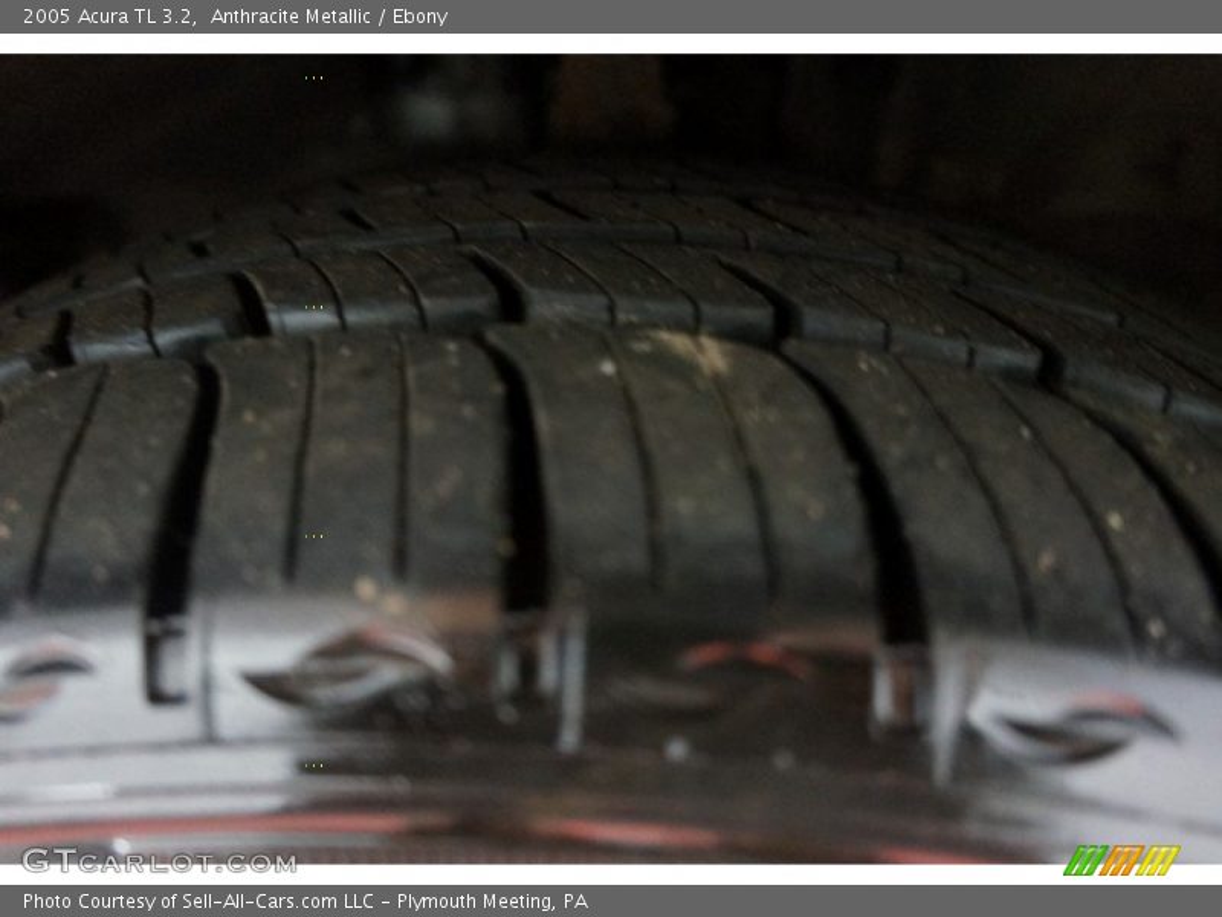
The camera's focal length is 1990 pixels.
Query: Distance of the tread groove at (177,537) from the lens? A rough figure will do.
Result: It's about 10 in away.
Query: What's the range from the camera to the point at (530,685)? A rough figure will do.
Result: The camera is 10 in from the point at (530,685).
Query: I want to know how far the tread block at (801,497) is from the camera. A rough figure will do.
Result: Its depth is about 10 in.
